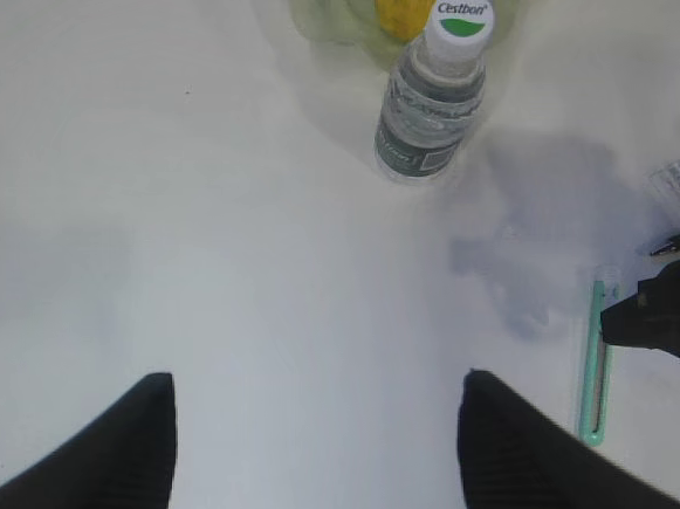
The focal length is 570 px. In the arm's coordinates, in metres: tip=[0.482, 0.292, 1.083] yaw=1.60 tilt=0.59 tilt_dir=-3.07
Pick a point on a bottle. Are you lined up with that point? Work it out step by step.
Bottle: at (437, 78)
Where the gripper would land: (323, 397)
Gap right in the picture ≈ 0.063 m
Gap up in the picture ≈ 0.173 m
Picture right, in the arm's axes = (cos(yaw), sin(yaw)) = (cos(1.60), sin(1.60)) = (-0.029, 1.000)
Picture up, in the arm's axes = (-sin(yaw), cos(yaw)) = (-1.000, -0.029)
Move = gap right * picture right + gap up * picture up = 0.063 * (-0.029, 1.000) + 0.173 * (-1.000, -0.029) = (-0.175, 0.058) m
New position = tip + move = (0.482, 0.292) + (-0.175, 0.058) = (0.307, 0.350) m
Length of the move = sqrt((-0.175)^2 + 0.058^2) = 0.184 m
Lined up (within 0.02 m)? 0.184 >= 0.02, so no
